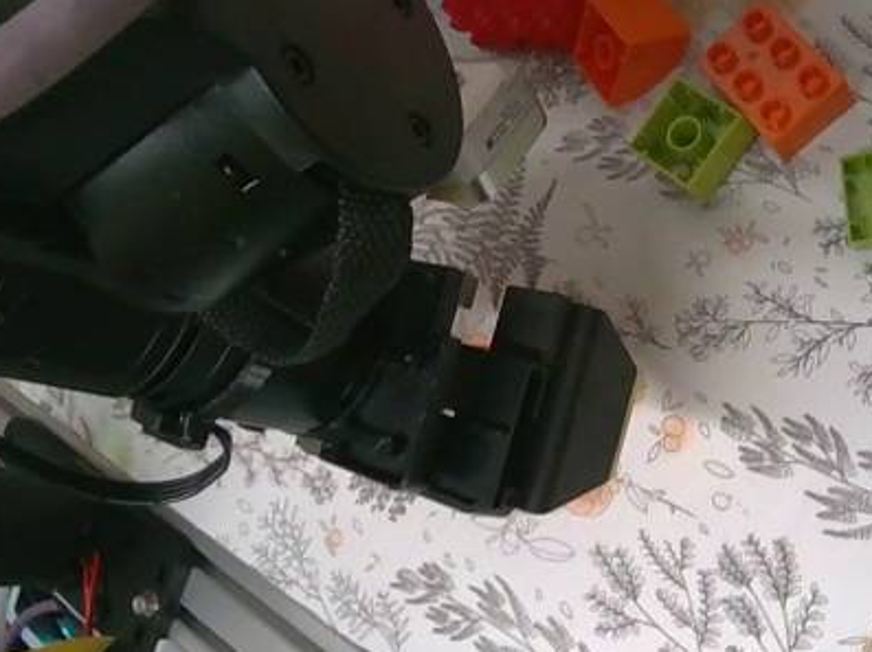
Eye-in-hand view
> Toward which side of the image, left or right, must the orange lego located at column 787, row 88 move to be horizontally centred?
Left
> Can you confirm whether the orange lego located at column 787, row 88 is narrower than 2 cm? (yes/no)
No
